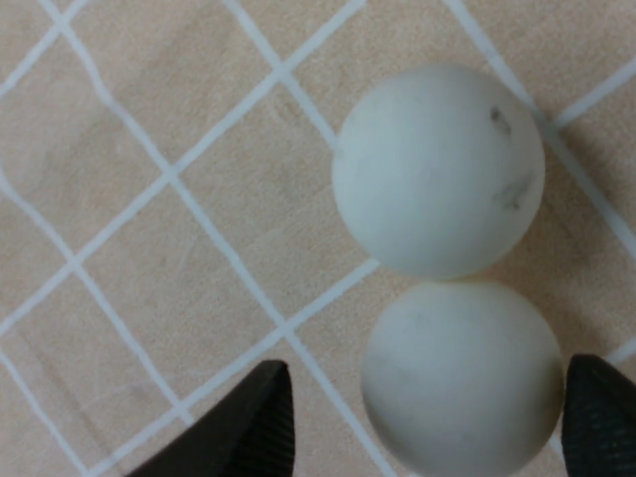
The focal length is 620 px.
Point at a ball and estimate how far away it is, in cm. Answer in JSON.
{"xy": [438, 153], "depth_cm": 9.3}
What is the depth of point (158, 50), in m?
0.140
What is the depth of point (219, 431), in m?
0.088
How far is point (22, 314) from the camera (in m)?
0.164
